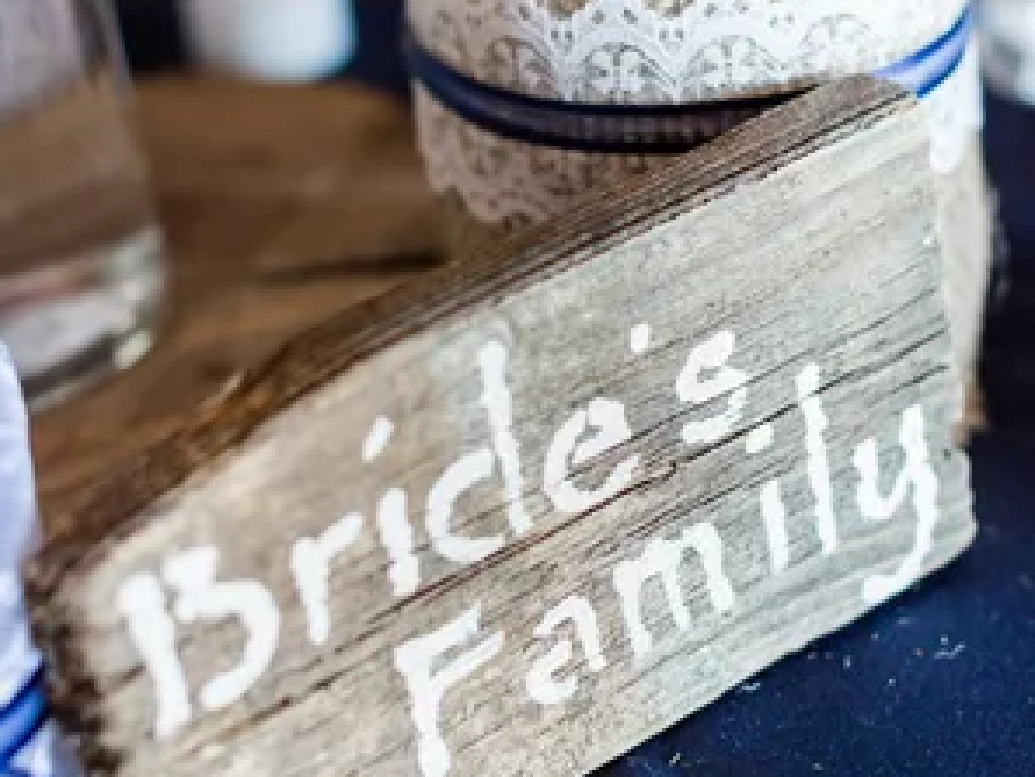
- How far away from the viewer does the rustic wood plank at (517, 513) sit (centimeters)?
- Looks like 59.5 cm.
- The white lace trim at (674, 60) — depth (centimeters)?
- I'd estimate 64.0 cm.
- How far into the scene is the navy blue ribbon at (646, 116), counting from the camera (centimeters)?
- Looks like 64.5 cm.
